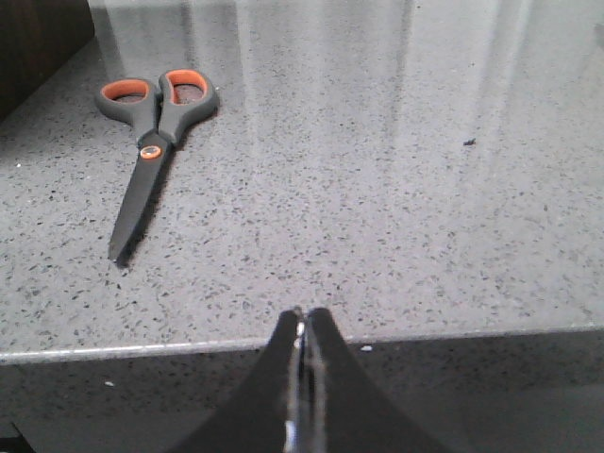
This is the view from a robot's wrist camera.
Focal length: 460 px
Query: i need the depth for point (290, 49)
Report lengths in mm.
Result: About 417mm
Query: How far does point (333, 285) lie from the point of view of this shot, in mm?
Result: About 184mm
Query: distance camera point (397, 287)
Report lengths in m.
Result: About 0.18m
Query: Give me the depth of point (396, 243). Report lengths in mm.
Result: About 203mm
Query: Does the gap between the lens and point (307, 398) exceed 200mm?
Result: No
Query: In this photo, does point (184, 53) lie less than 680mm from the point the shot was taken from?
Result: Yes
